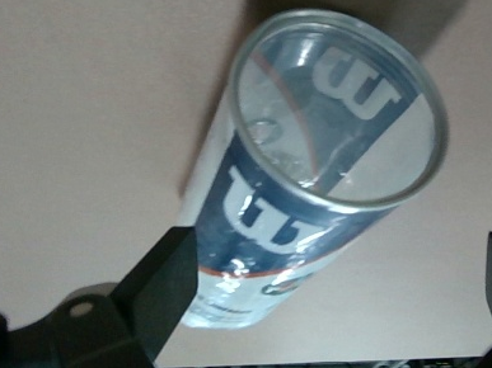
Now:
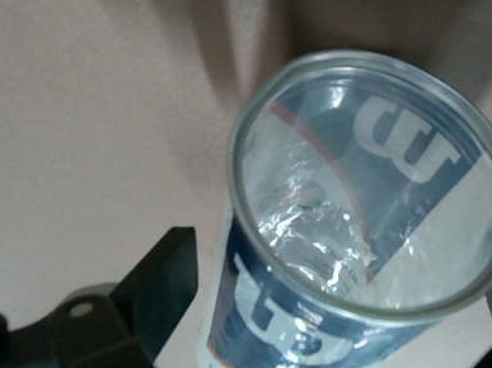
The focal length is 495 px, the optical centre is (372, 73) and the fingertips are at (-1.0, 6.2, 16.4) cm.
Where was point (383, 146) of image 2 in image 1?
[336, 89]
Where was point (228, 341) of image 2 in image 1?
[211, 245]
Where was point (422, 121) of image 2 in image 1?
[371, 69]
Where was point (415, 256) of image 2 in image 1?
[354, 183]
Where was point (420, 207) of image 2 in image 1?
[364, 138]
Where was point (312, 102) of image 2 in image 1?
[283, 50]
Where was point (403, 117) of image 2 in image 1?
[355, 65]
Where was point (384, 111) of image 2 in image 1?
[340, 60]
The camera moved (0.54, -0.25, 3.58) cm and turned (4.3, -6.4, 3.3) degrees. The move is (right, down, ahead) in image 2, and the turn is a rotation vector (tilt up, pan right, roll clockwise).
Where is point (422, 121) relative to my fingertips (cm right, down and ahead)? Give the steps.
Match in image 1: (371, 69)
Lens distortion: small
Without the rotation = (371, 69) rotated by (-4.3, 6.4, -3.3) degrees = (427, 105)
Shift in y = 105 − 121 = -16 px
Pixels from centre = 105 − 73 = 32 px
Depth = (focal length × move down − pixels from centre × move ahead) / shift = (495 × (-0.25) − 32 × 3.58) / (-16) = (-123.75 − 114.56) / (-16) = -238.31 / (-16) = 14.9 cm
Right of the camera = (x − centre x) × depth / focal length = (422 − 372) × 14.9 / 495 = 1.5 cm
Down from the camera = (y − centre y) × depth / focal length = (121 − 73) × 14.9 / 495 = 1.4 cm
From the fingertips = (right, down, depth) − fingertips = (1.5, 1.4, 14.9) − (-1.0, 6.2, 16.4) = (2.5, -4.8, -1.5) cm
Is that point where the fingertips would close? no
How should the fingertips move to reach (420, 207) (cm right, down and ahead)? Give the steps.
Match in image 1: (364, 138)
Lens distortion: small
Without the rotation = (364, 138) rotated by (-4.3, 6.4, -3.3) degrees = (425, 175)
Shift in y = 175 − 207 = -32 px
Pixels from centre = 175 − 73 = 102 px
Depth = (focal length × move down − pixels from centre × move ahead) / shift = (495 × (-0.25) − 102 × 3.58) / (-32) = (-123.75 − 365.16) / (-32) = -488.91 / (-32) = 15.3 cm
Right of the camera = (x − centre x) × depth / focal length = (420 − 372) × 15.3 / 495 = 1.5 cm
Down from the camera = (y − centre y) × depth / focal length = (207 − 73) × 15.3 / 495 = 4.1 cm
From the fingertips = (right, down, depth) − fingertips = (1.5, 4.1, 15.3) − (-1.0, 6.2, 16.4) = (2.5, -2.1, -1.1) cm
Is that point where the fingertips would close? no
